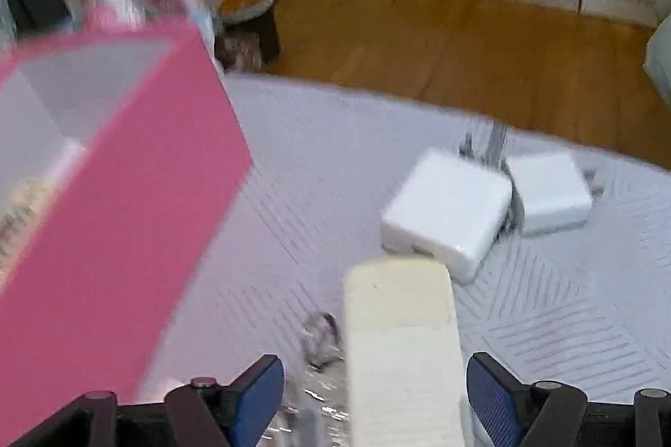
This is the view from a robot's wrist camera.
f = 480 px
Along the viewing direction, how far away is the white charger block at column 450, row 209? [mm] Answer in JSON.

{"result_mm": 241}

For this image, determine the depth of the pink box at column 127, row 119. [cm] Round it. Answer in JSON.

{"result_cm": 19}

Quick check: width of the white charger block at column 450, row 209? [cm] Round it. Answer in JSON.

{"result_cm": 5}

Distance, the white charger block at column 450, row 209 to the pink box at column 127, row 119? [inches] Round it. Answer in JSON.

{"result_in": 6}

